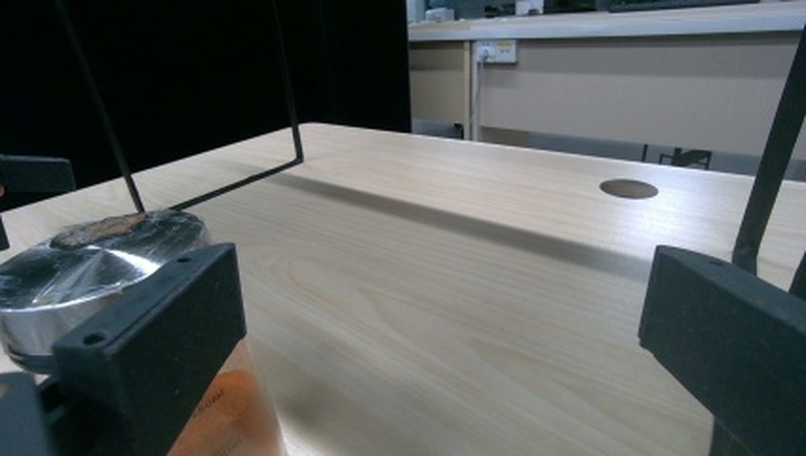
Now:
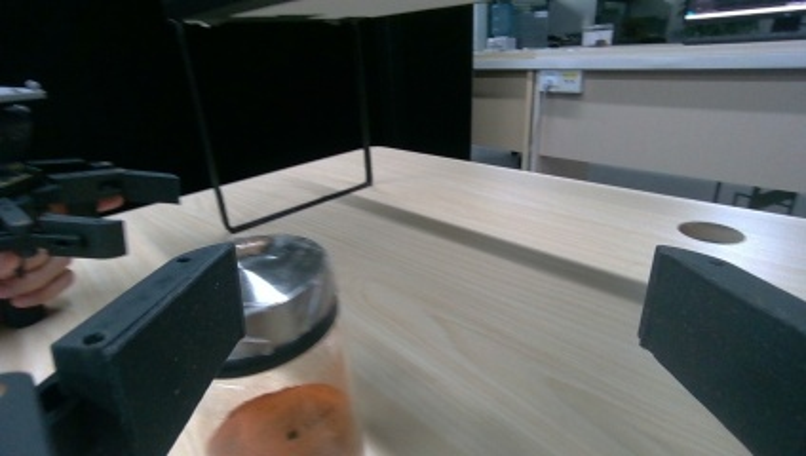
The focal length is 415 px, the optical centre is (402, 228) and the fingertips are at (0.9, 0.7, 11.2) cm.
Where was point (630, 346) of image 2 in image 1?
[553, 302]
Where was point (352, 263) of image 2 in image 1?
[279, 242]
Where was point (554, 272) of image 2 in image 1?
[482, 236]
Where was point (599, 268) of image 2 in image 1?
[529, 231]
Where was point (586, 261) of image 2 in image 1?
[518, 225]
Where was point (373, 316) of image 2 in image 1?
[299, 294]
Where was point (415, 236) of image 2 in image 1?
[351, 212]
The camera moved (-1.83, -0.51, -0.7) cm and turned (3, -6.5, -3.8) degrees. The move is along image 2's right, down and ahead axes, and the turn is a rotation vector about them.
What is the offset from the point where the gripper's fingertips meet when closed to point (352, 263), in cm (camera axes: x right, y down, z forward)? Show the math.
In image 1: (279, 242)
Lens distortion: small
With the camera's turn undone = (279, 242) rotated by (-3, 6.5, 3.8) degrees = (327, 257)
Shift in x = 327 - 352 = -25 px
Pixels from centre = 327 - 402 = -75 px
Depth = (focal length · move right - pixels from centre · move ahead) / shift = (415 · (-1.83) - (-75) · (-0.7)) / (-25) = (-759.45 - 52.5) / (-25) = -811.95 / (-25) = 32.5 cm
Right of the camera = (x - centre x) · depth / focal length = (352 - 402) · 32.5 / 415 = -3.9 cm
Down from the camera = (y - centre y) · depth / focal length = (263 - 228) · 32.5 / 415 = 2.7 cm
From the fingertips = (right, down, depth) - fingertips = (-3.9, 2.7, 32.5) - (0.9, 0.7, 11.2) = (-4.8, 2.0, 21.3) cm
Between the fingers? no
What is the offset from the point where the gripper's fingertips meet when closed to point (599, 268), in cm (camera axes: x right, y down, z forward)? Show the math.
In image 1: (529, 231)
Lens distortion: small, but the point shifts too little to triangulate reliably
Depth by eye ≈ 30.7 cm
Right of the camera = (x - centre x) · depth / focal length = (599 - 402) · 30.7 / 415 = 14.6 cm
Down from the camera = (y - centre y) · depth / focal length = (268 - 228) · 30.7 / 415 = 3.0 cm
From the fingertips = (right, down, depth) - fingertips = (14.6, 3.0, 30.7) - (0.9, 0.7, 11.2) = (13.7, 2.3, 19.5) cm
Between the fingers? no
